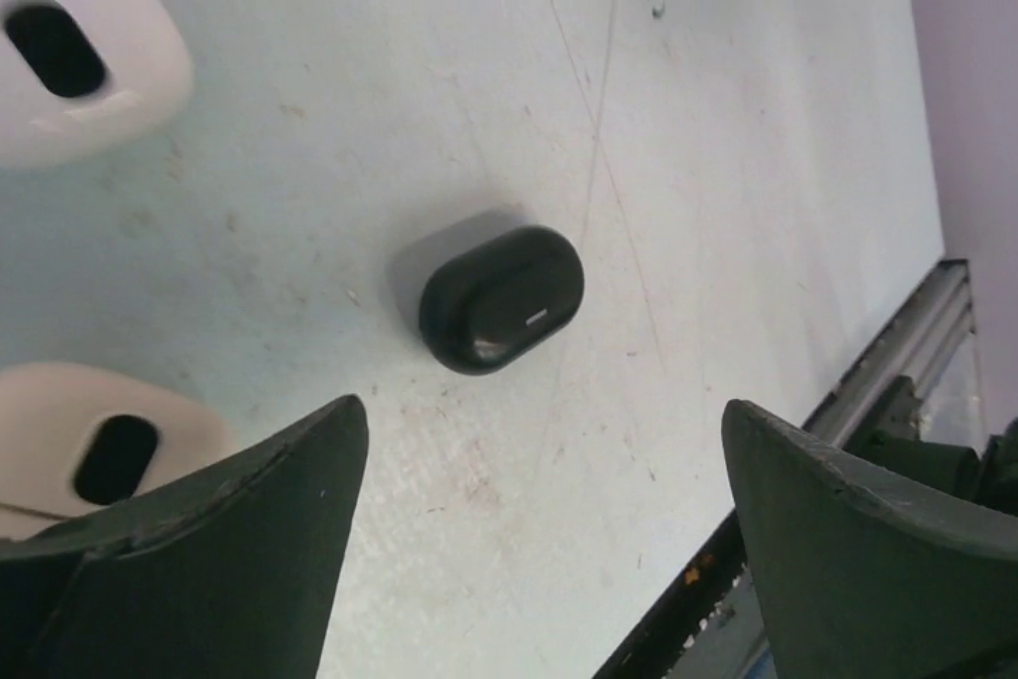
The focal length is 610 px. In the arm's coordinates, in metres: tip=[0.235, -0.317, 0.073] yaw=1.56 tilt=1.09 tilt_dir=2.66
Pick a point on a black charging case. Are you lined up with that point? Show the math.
Black charging case: at (504, 293)
Where the gripper would land if it went straight down: (411, 399)
Gap right in the image: about 0.021 m
Gap up in the image: about 0.033 m
Image right, in the arm's axes = (cos(yaw), sin(yaw)) = (cos(1.56), sin(1.56)) = (0.011, 1.000)
Image up, in the arm's axes = (-sin(yaw), cos(yaw)) = (-1.000, 0.011)
Move = gap right * image right + gap up * image up = 0.021 * (0.011, 1.000) + 0.033 * (-1.000, 0.011) = (-0.033, 0.021) m
New position = tip + move = (0.235, -0.317) + (-0.033, 0.021) = (0.202, -0.296) m
Length of the move = sqrt((-0.033)^2 + 0.021^2) = 0.039 m
Lined up (within 0.02 m)? 0.039 >= 0.02, so no
